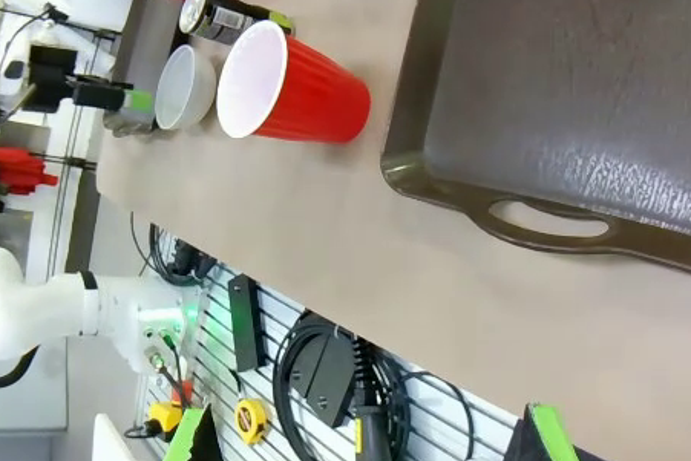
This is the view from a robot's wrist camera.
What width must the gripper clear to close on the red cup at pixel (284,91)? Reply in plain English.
Just about 3.2 inches.
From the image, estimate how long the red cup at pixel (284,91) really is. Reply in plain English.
5.1 inches end to end.
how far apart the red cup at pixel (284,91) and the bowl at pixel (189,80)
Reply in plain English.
Straight line: 13.5 inches.
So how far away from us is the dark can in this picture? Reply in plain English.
Estimated at 20.0 inches.
